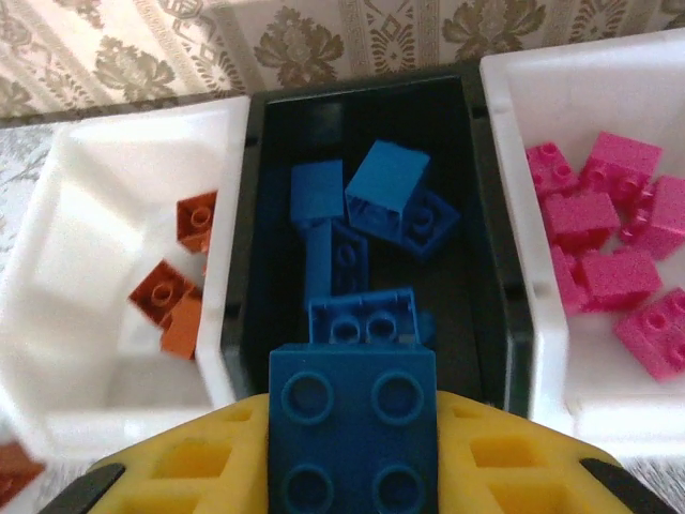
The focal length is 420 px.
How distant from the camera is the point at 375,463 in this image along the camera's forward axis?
7.3 centimetres

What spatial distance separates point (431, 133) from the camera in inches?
9.22

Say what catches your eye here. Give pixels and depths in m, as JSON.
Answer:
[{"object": "white tray", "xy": [75, 267], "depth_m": 0.240}, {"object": "blue brick", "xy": [354, 423], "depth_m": 0.074}, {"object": "black tray", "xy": [364, 94], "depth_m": 0.215}]

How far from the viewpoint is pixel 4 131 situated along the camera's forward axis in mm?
380

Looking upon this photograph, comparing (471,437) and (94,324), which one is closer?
(471,437)

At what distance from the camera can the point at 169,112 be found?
0.233 m

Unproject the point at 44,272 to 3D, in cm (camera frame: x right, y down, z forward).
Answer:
(-16.0, 0.8, 21.9)

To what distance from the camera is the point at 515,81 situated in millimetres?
205

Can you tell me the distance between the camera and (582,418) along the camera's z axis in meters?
0.163

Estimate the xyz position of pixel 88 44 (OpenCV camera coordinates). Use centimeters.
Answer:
(-19.8, -16.3, 31.7)

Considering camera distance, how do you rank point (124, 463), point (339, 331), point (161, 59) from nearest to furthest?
point (124, 463)
point (339, 331)
point (161, 59)

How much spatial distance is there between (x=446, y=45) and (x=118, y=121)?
232mm

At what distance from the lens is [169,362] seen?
25.2cm

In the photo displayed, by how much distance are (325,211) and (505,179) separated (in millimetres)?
99

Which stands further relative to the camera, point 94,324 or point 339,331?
point 94,324

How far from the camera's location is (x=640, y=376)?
205mm

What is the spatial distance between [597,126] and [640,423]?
0.518ft

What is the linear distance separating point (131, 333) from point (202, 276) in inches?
2.27
